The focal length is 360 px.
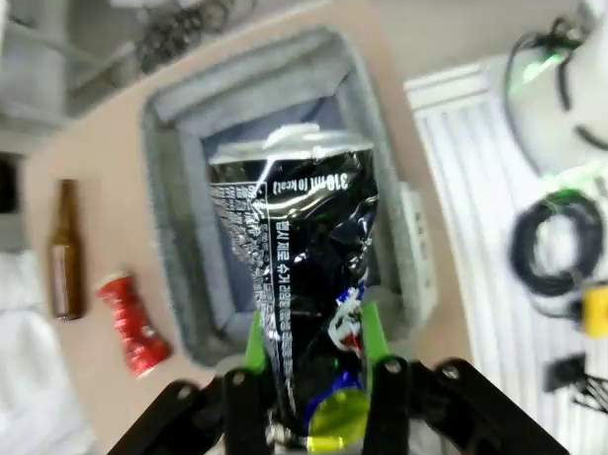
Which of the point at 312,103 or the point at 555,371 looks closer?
the point at 312,103

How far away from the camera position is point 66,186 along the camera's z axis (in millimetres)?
423

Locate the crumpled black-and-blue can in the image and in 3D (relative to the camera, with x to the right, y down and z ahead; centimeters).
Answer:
[296, 279], at (-0.2, 1.6, 10.9)

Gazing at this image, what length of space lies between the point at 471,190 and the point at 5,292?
802 millimetres

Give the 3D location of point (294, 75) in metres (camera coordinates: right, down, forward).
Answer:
(-0.010, -0.157, 0.347)

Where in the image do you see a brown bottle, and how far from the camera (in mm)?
[66,252], 412 mm

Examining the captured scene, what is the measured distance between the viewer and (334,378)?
117mm

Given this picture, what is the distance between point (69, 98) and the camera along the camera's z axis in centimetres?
155.7

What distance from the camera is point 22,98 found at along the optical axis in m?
1.25

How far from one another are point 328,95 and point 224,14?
142.3cm

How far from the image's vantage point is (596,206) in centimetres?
38.8

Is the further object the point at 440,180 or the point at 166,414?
the point at 440,180

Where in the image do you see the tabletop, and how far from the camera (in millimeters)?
[104, 141], 432 millimeters

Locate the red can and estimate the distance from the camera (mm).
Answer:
(133,324), 385 mm

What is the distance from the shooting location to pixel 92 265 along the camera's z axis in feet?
1.43

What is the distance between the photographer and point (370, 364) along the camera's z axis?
0.348 ft

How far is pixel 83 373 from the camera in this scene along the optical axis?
446 mm

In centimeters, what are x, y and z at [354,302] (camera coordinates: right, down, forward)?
(1.6, 2.4, 11.4)

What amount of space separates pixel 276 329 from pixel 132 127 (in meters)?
0.41

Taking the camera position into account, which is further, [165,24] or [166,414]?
[165,24]

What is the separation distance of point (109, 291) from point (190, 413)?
0.34 meters
